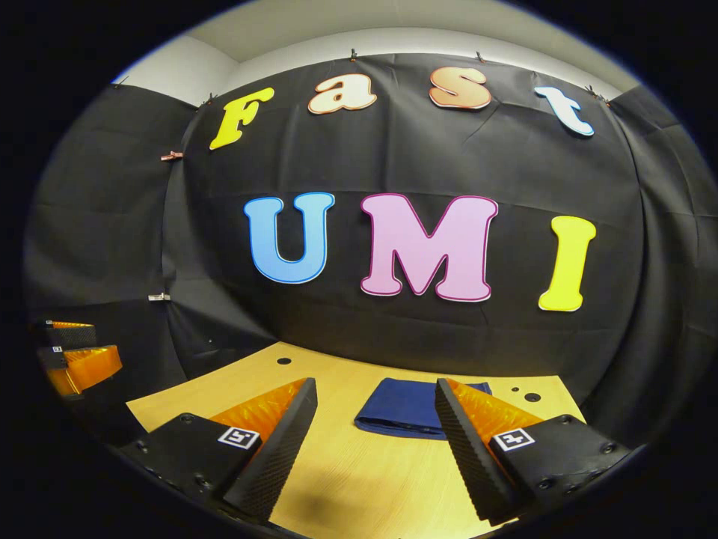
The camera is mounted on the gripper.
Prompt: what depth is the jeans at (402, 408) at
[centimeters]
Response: approximately 48.7 cm

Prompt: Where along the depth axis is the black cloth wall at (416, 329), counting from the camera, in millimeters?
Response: approximately 648 mm

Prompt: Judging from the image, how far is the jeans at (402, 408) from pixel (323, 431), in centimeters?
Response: approximately 20.0 cm

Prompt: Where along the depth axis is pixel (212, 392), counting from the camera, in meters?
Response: approximately 0.501 m

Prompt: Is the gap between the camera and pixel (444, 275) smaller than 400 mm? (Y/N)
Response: N

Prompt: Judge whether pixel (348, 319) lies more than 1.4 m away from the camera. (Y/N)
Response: N

